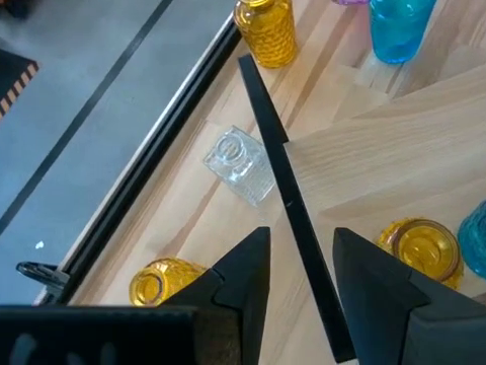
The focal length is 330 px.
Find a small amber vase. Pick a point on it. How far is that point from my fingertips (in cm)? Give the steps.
Where the fingertips would meet: pixel (306, 243), depth ≈ 11.0 cm
Small amber vase: pixel (264, 18), depth ≈ 37.6 cm
Forward = object depth - fingertip depth = 37.6 - 11.0 = 26.6 cm
Right of the fingertips ≈ -2.4 cm
Down from the fingertips ≈ -21.1 cm
Total distance = √(forward² + right² + down²) = √(26.6² + (-2.4)² + (-21.1)²) = 34.0 cm
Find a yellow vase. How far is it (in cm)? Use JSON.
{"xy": [417, 239], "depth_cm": 18.5}
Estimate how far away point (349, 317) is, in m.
0.09
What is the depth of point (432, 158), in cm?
31.0
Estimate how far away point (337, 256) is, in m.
0.10
